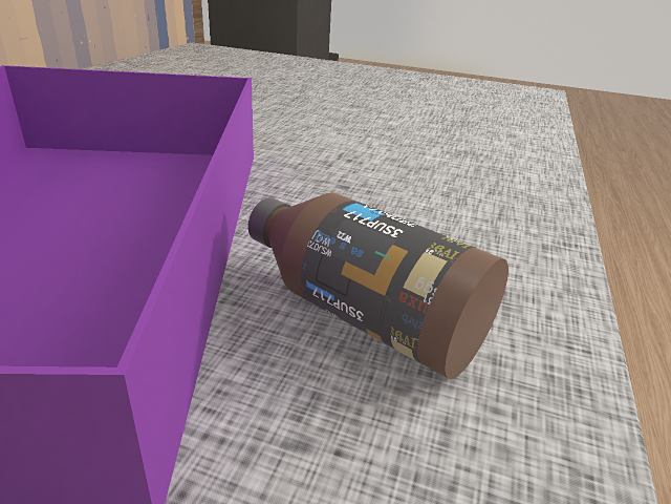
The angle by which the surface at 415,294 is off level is 56 degrees.
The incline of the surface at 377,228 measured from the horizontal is 13 degrees.
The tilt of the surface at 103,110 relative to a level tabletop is 90 degrees.
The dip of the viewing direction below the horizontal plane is 31 degrees.
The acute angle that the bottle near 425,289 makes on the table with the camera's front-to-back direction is 53 degrees.
